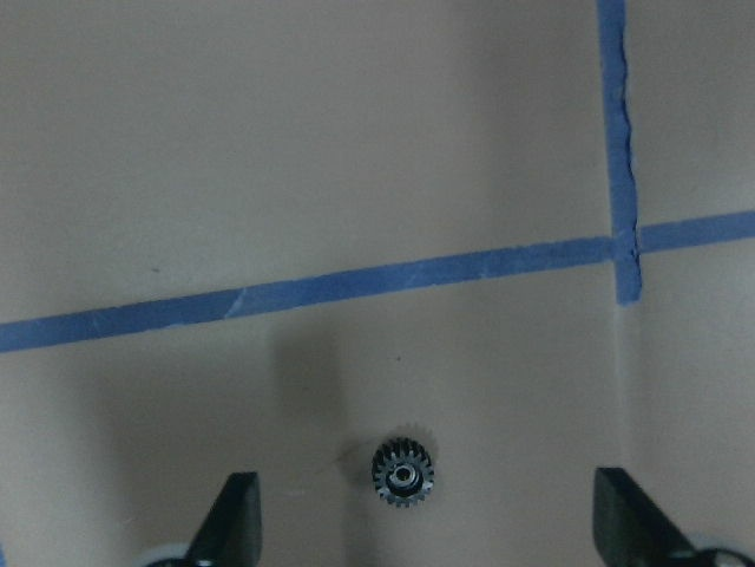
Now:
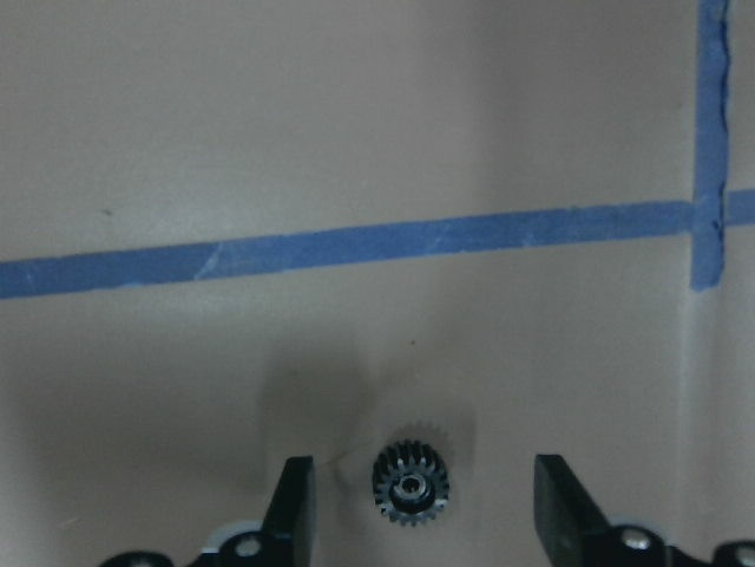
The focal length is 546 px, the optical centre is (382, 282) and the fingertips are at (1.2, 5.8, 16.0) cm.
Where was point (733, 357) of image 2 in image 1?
[658, 357]
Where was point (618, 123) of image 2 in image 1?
[547, 179]
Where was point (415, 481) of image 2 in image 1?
[406, 470]
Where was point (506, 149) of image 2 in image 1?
[462, 204]
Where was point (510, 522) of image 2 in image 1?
[486, 502]
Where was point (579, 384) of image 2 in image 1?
[534, 386]
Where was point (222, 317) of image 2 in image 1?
[246, 347]
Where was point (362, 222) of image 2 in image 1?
[353, 267]
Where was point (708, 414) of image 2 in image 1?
[642, 404]
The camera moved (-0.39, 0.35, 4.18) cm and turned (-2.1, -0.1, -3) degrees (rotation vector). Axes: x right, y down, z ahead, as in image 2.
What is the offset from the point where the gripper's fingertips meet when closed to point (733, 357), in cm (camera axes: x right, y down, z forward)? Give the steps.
Match in image 1: (658, 357)
Lens distortion: small
Without the rotation = (658, 357) rotated by (2.1, 0.1, 3) degrees = (654, 351)
Shift in x = 654 - 733 = -79 px
Pixels from centre = 654 - 382 = 272 px
Depth = (focal length * move right - pixels from centre * move ahead) / shift = (546 * (-0.39) - 272 * 4.18) / (-79) = (-212.94 - 1136.96) / (-79) = -1349.9 / (-79) = 17.1 cm
Right of the camera = (x - centre x) * depth / focal length = (733 - 382) * 17.1 / 546 = 11.0 cm
Down from the camera = (y - centre y) * depth / focal length = (357 - 282) * 17.1 / 546 = 2.3 cm
From the fingertips = (right, down, depth) - fingertips = (11.0, 2.3, 17.1) - (1.2, 5.8, 16.0) = (9.8, -3.5, 1.1) cm
Would closing now pinch that exact spot? no
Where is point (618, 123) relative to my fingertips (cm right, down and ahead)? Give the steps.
Match in image 1: (547, 179)
Lens distortion: small
Without the rotation = (547, 179) rotated by (2.1, 0.1, 3) degrees = (555, 167)
Shift in x = 555 - 618 = -63 px
Pixels from centre = 555 - 382 = 173 px
Depth = (focal length * move right - pixels from centre * move ahead) / shift = (546 * (-0.39) - 173 * 4.18) / (-63) = (-212.94 - 723.14) / (-63) = -936.08 / (-63) = 14.9 cm
Right of the camera = (x - centre x) * depth / focal length = (618 - 382) * 14.9 / 546 = 6.4 cm
Down from the camera = (y - centre y) * depth / focal length = (123 - 282) * 14.9 / 546 = -4.3 cm
From the fingertips = (right, down, depth) - fingertips = (6.4, -4.3, 14.9) - (1.2, 5.8, 16.0) = (5.2, -10.1, -1.1) cm
Would closing now pinch that exact spot? no
